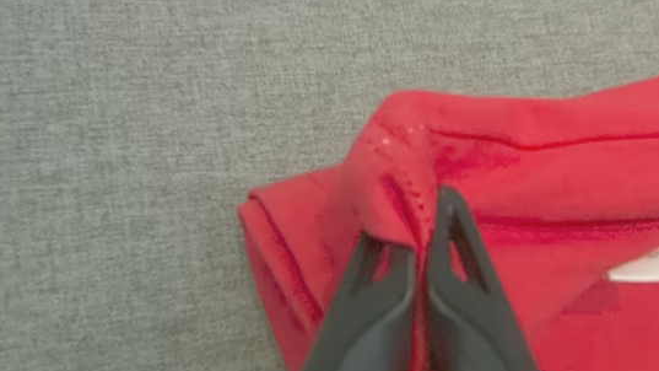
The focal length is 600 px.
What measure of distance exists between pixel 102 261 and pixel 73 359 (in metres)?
0.021

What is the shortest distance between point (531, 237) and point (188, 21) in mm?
101

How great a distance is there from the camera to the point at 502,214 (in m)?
0.135

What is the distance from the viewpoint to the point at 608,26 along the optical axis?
0.590 ft

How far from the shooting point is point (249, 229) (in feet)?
0.456

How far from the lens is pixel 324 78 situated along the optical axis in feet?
0.516

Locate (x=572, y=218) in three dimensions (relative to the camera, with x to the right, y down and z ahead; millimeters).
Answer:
(60, 8, 143)

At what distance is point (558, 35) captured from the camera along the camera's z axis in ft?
0.574

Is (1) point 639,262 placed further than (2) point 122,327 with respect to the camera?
Yes

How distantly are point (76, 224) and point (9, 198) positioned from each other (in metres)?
0.015

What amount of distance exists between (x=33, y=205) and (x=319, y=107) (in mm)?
68

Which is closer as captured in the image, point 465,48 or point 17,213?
point 17,213

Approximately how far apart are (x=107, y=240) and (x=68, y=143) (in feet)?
0.079

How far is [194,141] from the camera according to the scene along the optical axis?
14.7cm

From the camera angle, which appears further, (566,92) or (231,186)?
(566,92)

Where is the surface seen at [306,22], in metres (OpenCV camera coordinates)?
(-0.006, -0.043, 0.161)

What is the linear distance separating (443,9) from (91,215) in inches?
4.21

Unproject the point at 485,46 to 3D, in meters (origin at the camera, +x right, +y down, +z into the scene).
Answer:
(0.045, -0.040, 0.169)

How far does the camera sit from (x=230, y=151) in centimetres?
14.8

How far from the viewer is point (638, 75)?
0.177m

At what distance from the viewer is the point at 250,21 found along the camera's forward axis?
0.518 feet
